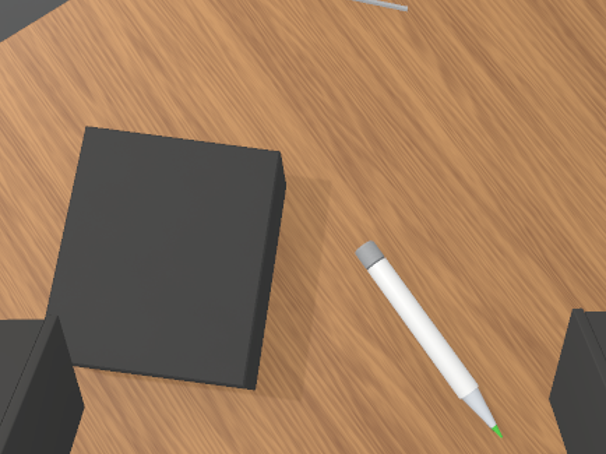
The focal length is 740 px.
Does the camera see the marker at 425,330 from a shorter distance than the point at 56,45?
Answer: yes
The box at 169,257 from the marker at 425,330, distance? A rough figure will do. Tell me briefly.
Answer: Measured point to point, the box at 169,257 and the marker at 425,330 are 13 cm apart.
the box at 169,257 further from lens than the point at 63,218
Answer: no
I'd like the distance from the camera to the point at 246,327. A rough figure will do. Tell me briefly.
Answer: Measured from the camera, the point at 246,327 is 32 cm away.
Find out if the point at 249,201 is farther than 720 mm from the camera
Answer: no
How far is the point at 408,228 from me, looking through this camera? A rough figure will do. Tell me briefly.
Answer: From the viewpoint of this photo, the point at 408,228 is 39 cm away.
